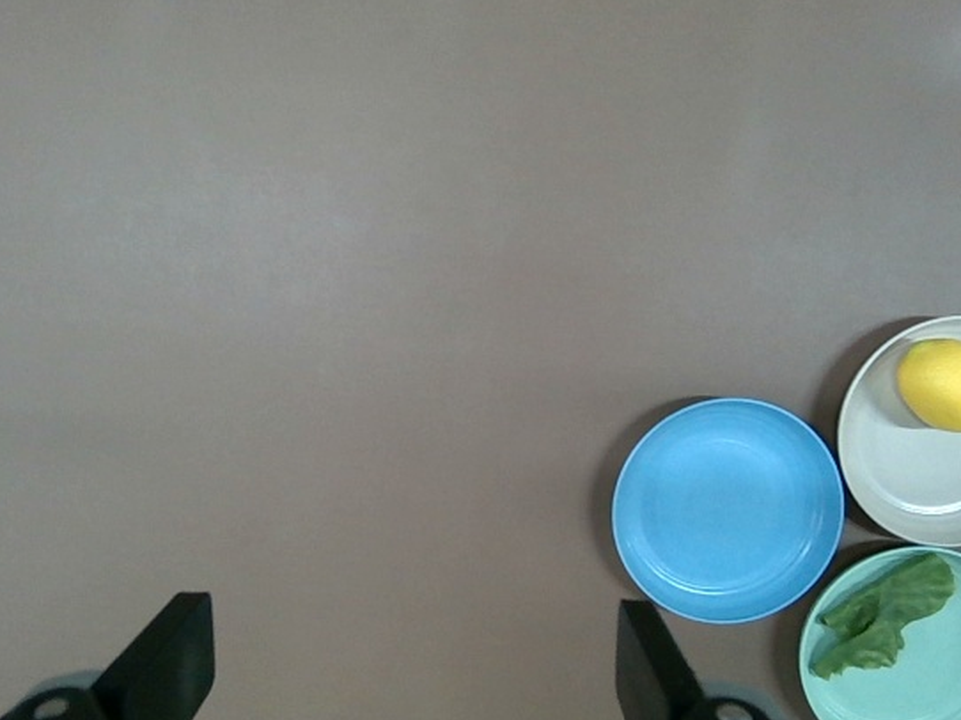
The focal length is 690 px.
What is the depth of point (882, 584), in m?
0.603
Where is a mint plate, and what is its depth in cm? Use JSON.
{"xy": [953, 692], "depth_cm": 61.9}
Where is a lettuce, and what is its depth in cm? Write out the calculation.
Pixel: (889, 614)
Opposite edges: (811, 671), (954, 575)
Apparent size = sqrt((954 - 811)^2 + (671 - 575)^2) = 172 px
True size: about 14.9 cm
Distance from the camera = focal length * true size / apparent size = 690 * 14.9 / 172 = 59.8 cm
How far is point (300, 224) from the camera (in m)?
0.591
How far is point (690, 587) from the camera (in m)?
0.610
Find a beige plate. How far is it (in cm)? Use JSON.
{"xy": [933, 479], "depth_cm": 59.9}
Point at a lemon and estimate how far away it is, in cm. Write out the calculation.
Pixel: (949, 383)
Opposite edges: (949, 339), (949, 431)
Apparent size = 431 - 339 = 92 px
True size: about 7.4 cm
Distance from the camera = focal length * true size / apparent size = 690 * 7.4 / 92 = 55.5 cm
